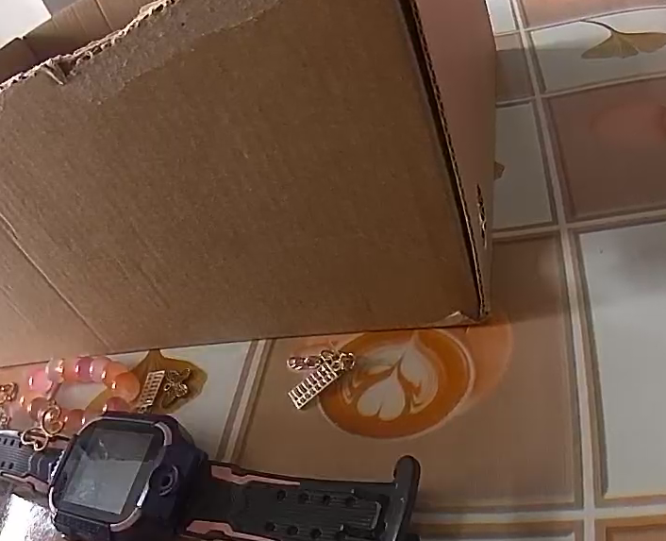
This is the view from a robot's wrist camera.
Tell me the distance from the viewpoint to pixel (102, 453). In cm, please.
around 15.7 cm
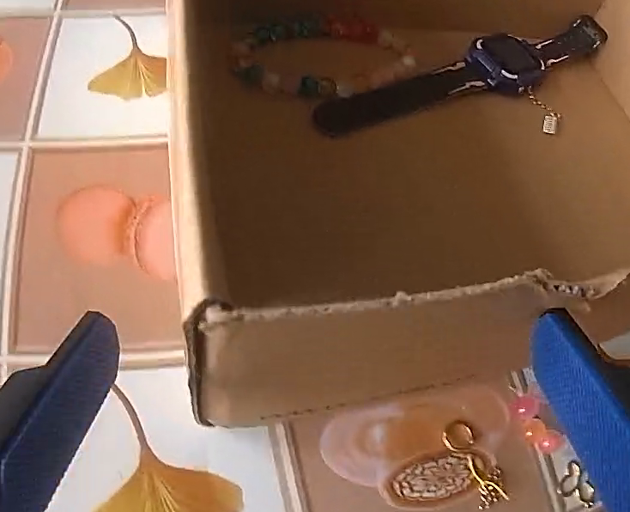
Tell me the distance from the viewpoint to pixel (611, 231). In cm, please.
around 25.5 cm
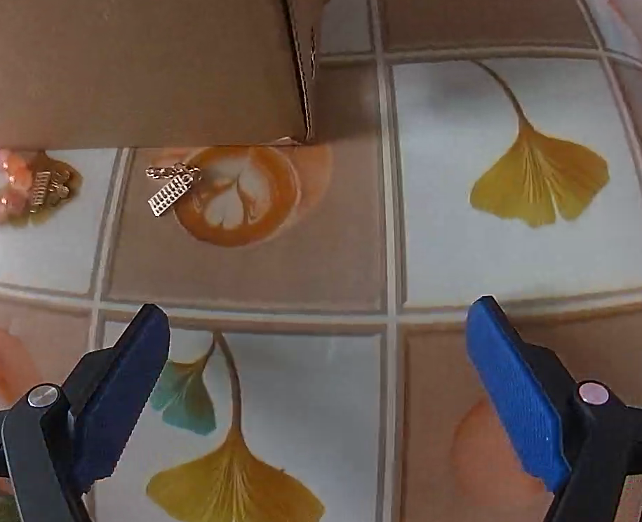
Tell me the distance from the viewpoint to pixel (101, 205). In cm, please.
around 14.6 cm
